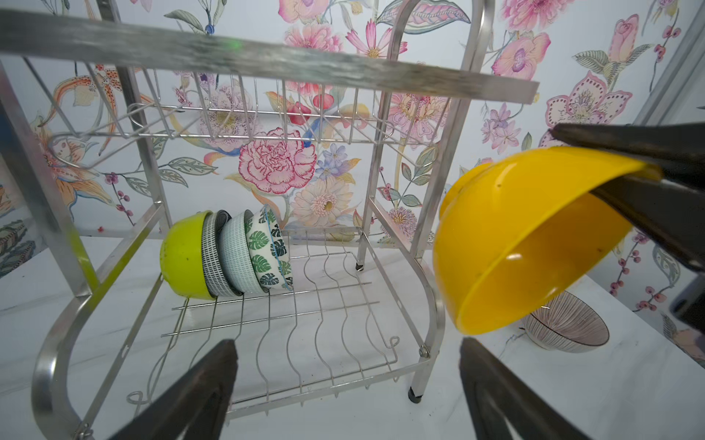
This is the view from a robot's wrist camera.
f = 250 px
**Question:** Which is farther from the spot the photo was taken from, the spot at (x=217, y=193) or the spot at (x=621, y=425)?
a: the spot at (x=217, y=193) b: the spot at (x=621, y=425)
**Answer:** a

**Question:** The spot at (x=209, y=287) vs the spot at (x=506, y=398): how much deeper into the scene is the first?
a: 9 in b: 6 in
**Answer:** a

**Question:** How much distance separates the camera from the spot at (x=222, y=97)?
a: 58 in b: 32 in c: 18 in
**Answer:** c

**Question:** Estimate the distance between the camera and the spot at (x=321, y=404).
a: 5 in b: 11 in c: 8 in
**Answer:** b

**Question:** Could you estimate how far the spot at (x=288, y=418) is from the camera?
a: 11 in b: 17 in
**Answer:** a

